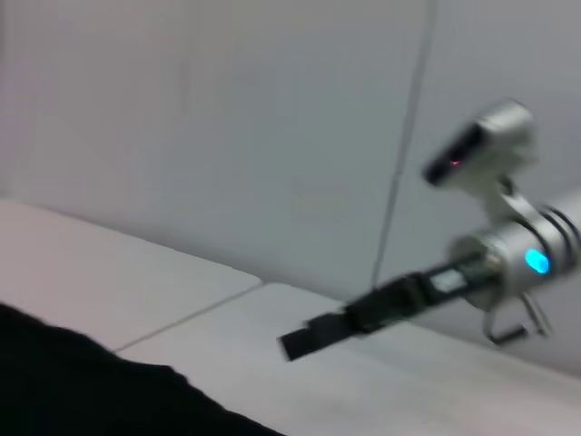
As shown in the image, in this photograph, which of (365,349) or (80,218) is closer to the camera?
(365,349)

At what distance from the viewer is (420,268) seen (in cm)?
83.6

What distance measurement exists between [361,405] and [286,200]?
0.415 meters

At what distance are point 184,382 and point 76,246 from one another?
0.444 meters

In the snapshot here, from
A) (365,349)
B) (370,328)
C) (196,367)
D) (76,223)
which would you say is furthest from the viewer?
(76,223)

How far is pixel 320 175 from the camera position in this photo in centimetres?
87.2

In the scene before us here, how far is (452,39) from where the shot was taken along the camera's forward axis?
2.572 feet

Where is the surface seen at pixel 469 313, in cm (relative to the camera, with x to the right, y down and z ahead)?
(27.2, 13.6, 81.8)

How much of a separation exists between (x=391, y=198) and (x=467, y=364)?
10.28 inches

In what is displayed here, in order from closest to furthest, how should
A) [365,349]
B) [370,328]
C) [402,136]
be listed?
[370,328] < [365,349] < [402,136]

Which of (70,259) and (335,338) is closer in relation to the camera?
(335,338)

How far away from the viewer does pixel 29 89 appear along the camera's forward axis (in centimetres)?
103.2

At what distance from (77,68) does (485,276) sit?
2.703ft

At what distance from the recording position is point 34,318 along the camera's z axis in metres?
0.568

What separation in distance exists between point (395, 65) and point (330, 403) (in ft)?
1.651

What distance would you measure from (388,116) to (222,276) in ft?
1.155

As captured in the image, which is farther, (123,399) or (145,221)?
(145,221)

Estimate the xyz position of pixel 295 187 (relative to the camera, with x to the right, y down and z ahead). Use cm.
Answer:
(1.8, -5.5, 88.9)

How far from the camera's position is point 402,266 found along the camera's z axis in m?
0.844

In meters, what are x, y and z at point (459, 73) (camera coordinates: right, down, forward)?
(0.247, -0.209, 0.786)

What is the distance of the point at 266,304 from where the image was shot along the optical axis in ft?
2.560

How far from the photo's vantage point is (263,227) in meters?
0.915

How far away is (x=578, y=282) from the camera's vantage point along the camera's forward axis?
2.514 ft
